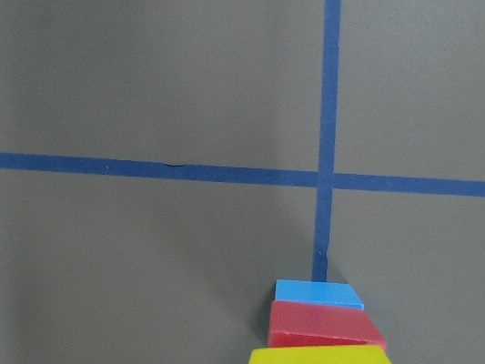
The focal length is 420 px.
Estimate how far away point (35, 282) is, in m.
0.270
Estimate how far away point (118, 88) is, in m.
0.261
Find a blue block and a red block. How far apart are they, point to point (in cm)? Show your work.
Blue block: pixel (304, 291), depth ≈ 24.9 cm
Red block: pixel (298, 323), depth ≈ 19.5 cm
Difference in the image plane ≈ 0.7 cm
Depth difference = 24.9 - 19.5 = 5.4 cm
Straight-line distance = √(difference in the image plane² + depth difference²) = √(0.7² + 5.4²) = 5.4 cm
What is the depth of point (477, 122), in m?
0.270
